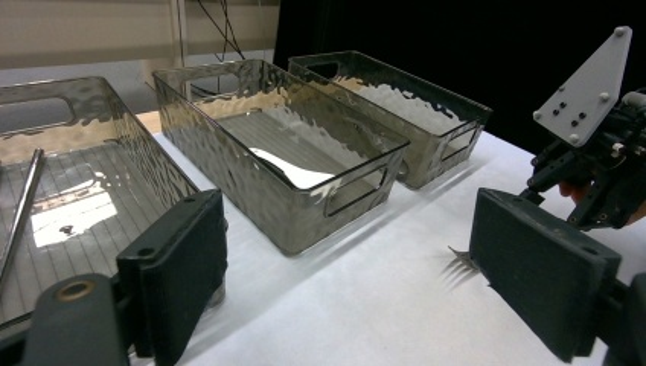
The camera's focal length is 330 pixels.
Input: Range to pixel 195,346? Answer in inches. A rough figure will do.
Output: 9 in.
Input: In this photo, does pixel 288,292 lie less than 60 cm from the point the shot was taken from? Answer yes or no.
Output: Yes.
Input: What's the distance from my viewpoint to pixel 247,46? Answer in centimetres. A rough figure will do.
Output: 166 cm.
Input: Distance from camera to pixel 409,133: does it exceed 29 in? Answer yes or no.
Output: No.
